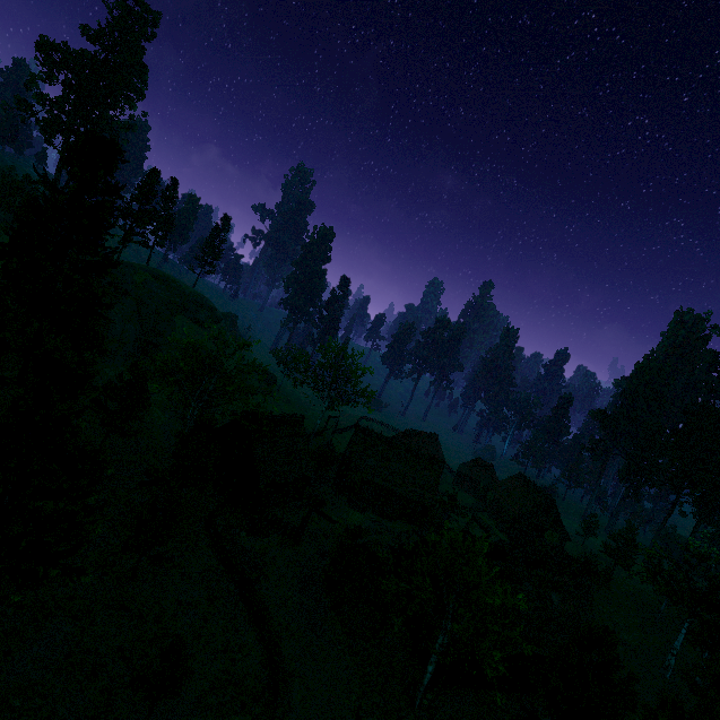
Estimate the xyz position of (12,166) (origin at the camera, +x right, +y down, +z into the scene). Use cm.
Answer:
(-6372, -3544, 6612)

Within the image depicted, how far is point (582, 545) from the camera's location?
207ft

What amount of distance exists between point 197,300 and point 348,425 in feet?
128

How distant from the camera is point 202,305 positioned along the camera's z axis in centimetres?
6858

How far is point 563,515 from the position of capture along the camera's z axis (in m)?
76.6

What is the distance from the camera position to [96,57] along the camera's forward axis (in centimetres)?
5854

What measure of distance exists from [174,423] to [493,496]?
52765 millimetres

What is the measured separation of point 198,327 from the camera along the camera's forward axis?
6759cm

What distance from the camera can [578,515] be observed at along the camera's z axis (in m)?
77.9

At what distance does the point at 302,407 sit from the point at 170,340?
149ft

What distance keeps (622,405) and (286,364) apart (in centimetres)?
7188

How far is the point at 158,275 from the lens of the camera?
206 feet

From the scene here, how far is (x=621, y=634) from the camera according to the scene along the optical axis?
38806 millimetres

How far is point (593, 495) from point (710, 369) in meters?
36.8

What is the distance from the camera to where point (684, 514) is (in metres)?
63.5

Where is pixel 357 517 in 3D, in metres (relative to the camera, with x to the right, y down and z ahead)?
(-0.35, 17.51, 40.41)

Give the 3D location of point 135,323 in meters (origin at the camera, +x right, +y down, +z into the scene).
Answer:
(-32.70, -5.27, 52.34)

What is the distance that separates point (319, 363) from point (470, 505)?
35655 millimetres
